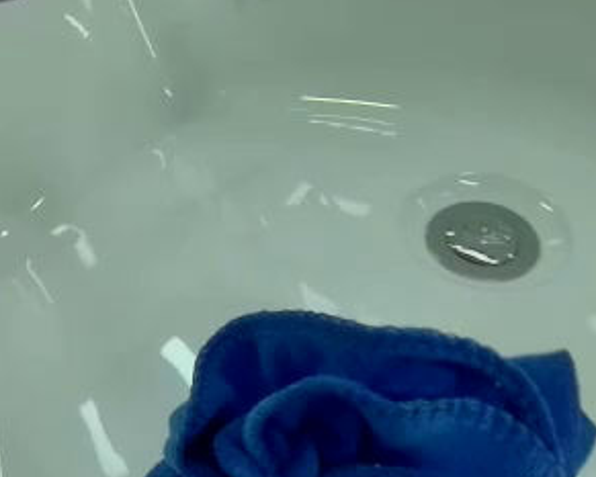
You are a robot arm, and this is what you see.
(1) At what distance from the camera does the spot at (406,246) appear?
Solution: From the viewpoint of this photo, the spot at (406,246) is 220 mm away.
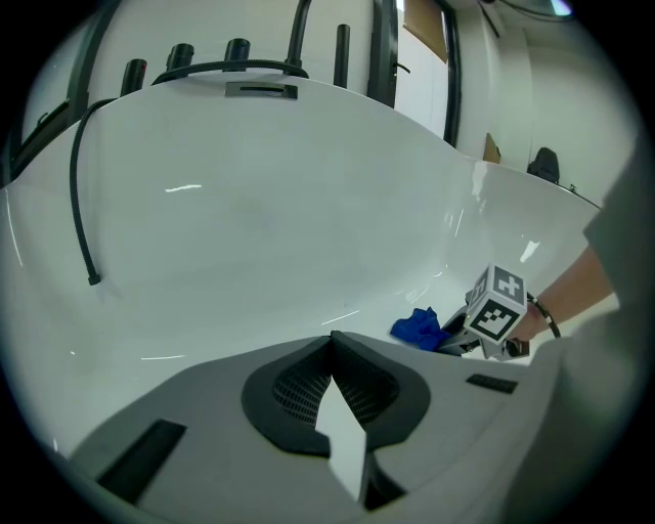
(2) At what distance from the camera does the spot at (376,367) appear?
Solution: From the viewpoint of this photo, the spot at (376,367) is 64 mm away.
